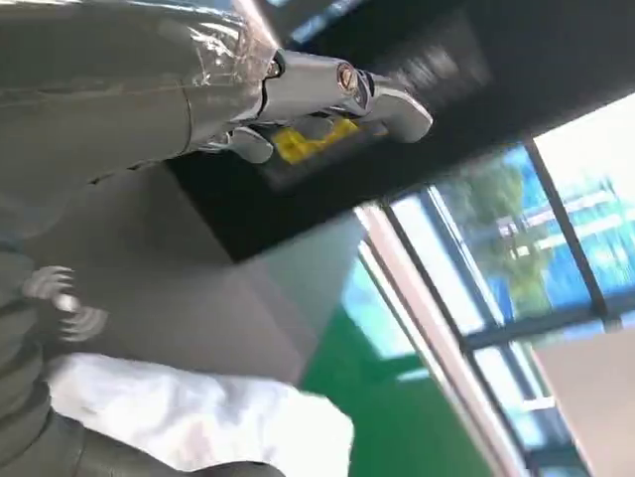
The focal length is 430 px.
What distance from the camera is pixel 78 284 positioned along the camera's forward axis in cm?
30.1

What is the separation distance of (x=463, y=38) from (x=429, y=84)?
0.036 meters

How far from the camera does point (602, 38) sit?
0.837 feet

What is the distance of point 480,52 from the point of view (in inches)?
11.02

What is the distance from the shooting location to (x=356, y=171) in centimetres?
35.0

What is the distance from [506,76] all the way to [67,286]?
0.331 m

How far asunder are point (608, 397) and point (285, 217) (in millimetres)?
2753

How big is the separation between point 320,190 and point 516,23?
0.613ft

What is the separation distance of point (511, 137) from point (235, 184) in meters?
0.238

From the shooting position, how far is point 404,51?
0.975ft

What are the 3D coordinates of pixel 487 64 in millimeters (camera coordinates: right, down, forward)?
(114, -117, 282)

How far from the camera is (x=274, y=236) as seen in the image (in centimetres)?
41.0

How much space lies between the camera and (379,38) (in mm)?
300

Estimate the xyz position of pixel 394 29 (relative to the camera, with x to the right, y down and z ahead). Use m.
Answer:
(0.054, -0.145, 0.294)

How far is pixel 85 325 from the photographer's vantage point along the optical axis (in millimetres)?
294

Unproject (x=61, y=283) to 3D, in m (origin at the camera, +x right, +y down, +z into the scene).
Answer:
(-0.175, 0.031, 0.290)

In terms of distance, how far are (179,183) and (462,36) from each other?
0.941 ft

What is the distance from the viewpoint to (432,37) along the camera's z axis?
0.287 m
